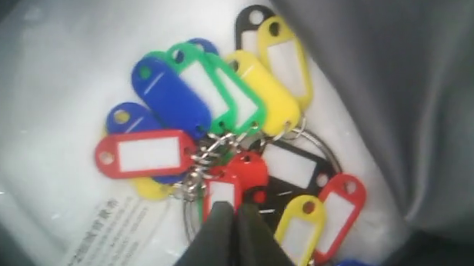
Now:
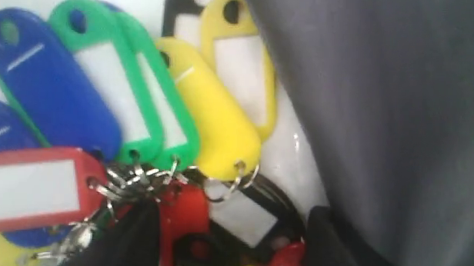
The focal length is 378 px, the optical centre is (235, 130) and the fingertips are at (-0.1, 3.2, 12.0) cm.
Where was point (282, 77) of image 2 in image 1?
[312, 56]
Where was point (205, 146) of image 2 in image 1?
[264, 113]
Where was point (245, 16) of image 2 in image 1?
[283, 29]
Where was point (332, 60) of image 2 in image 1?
[337, 40]
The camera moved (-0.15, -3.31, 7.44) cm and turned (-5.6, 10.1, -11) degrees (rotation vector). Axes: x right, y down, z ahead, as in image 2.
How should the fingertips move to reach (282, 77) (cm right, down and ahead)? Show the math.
Match in image 1: (312, 56)
Lens distortion: small
Corrected for the turn = (312, 56) rotated by (5.6, -10.1, 11) degrees = (262, 29)
Disparity in y = 29 - 77 = -48 px
Pixels from centre = 29 - 130 = -101 px
Depth = (focal length * move down - pixels from centre * move ahead) / disparity = (378 * (-3.31) - (-101) * 7.44) / (-48) = (-1251.18 - (-751.44)) / (-48) = -499.74 / (-48) = 10.4 cm
Right of the camera = (x - centre x) * depth / focal length = (282 - 235) * 10.4 / 378 = 1.3 cm
Down from the camera = (y - centre y) * depth / focal length = (77 - 130) * 10.4 / 378 = -1.5 cm
Offset = (right, down, depth) - fingertips = (1.3, -1.5, 10.4) - (-0.1, 3.2, 12.0) = (1.4, -4.7, -1.6) cm
Between the fingers? no
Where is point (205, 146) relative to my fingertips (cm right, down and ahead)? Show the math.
Match in image 1: (264, 113)
Lens distortion: small
Corrected for the turn = (264, 113) rotated by (5.6, -10.1, 11) degrees = (204, 75)
Disparity in y = 75 - 146 = -71 px
Pixels from centre = 75 - 130 = -55 px
Depth = (focal length * move down - pixels from centre * move ahead) / disparity = (378 * (-3.31) - (-55) * 7.44) / (-71) = (-1251.18 - (-409.2)) / (-71) = -841.98 / (-71) = 11.9 cm
Right of the camera = (x - centre x) * depth / focal length = (205 - 235) * 11.9 / 378 = -0.9 cm
Down from the camera = (y - centre y) * depth / focal length = (146 - 130) * 11.9 / 378 = 0.5 cm
Offset = (right, down, depth) - fingertips = (-0.9, 0.5, 11.9) - (-0.1, 3.2, 12.0) = (-0.8, -2.7, -0.1) cm
Between the fingers? no
